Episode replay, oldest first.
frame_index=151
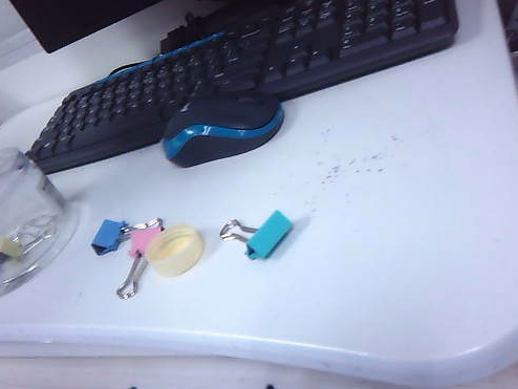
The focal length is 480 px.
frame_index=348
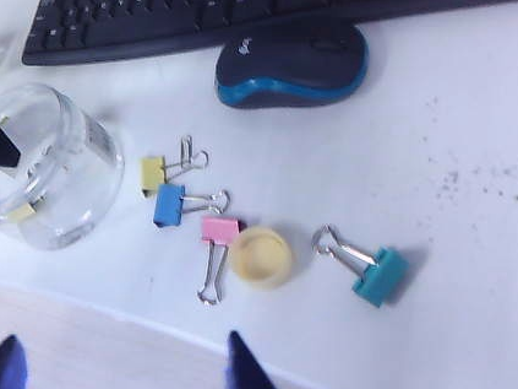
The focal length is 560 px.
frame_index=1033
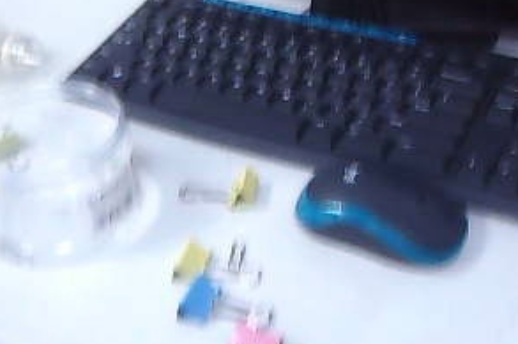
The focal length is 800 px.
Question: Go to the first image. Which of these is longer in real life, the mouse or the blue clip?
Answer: The mouse

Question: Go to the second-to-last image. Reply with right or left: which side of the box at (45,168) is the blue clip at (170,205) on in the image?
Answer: Right

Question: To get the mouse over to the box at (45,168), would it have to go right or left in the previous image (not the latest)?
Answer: Left

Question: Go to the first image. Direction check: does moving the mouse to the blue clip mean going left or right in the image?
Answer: Left

